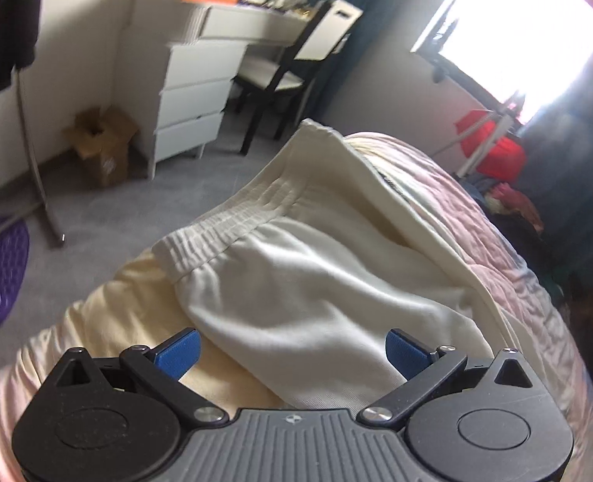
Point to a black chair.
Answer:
(288,70)

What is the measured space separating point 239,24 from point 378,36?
1067 mm

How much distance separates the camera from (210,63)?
0.867m

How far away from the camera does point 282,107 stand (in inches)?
70.26

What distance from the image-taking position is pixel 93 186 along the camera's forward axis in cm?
97.7

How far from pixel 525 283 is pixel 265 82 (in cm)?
131.0

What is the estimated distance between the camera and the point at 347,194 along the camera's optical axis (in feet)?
1.334

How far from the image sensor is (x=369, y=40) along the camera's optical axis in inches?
55.53

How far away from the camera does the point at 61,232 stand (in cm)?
77.9

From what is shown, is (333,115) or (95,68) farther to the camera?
(333,115)

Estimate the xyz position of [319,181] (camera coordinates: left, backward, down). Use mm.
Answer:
(-34, -417, -88)

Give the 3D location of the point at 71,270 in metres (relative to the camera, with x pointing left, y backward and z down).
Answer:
(0.772, -0.755, 0.085)

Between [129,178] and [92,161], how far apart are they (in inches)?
7.81

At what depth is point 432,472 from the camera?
37 mm

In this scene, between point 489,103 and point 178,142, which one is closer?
point 178,142

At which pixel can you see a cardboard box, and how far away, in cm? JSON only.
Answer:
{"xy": [99, 143], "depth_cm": 86.7}

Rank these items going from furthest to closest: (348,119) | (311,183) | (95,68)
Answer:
(348,119) → (95,68) → (311,183)

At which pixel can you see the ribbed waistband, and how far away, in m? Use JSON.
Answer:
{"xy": [253, 209], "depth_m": 0.366}

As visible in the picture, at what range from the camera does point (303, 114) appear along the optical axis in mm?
1859

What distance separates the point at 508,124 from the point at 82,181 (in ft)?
5.983
